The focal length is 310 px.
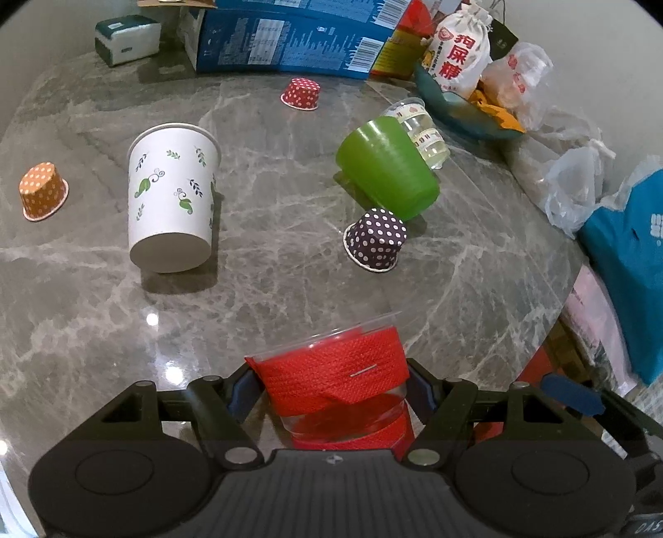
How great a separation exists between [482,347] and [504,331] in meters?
0.043

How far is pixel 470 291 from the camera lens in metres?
0.276

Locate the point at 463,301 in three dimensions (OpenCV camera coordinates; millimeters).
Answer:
(120, 7, 265)

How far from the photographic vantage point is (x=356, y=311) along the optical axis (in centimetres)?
22.1

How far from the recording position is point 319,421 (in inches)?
4.46

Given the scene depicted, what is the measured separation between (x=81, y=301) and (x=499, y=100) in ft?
2.110

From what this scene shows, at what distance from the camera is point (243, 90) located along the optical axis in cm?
32.0

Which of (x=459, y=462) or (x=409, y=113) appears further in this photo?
(x=409, y=113)

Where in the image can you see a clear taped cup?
(421, 129)

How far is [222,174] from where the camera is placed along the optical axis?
0.240 metres

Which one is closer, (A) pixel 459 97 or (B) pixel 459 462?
(B) pixel 459 462

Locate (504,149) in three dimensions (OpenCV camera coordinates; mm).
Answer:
(338, -283, 487)

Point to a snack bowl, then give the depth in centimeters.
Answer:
(465,112), 40.5 centimeters

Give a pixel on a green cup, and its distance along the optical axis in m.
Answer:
(390, 170), 0.238 m

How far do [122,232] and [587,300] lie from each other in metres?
0.715

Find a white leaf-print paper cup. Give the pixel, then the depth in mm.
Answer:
(173,195), 149 mm

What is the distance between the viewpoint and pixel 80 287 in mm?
156

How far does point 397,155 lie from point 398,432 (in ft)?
0.695

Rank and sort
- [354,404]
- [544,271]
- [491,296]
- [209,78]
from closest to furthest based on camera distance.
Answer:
[354,404] → [491,296] → [209,78] → [544,271]

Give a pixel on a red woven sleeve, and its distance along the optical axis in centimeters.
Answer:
(332,373), 11.2 centimeters

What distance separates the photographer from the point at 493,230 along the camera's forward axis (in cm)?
34.8

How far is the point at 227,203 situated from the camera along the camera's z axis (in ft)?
0.746
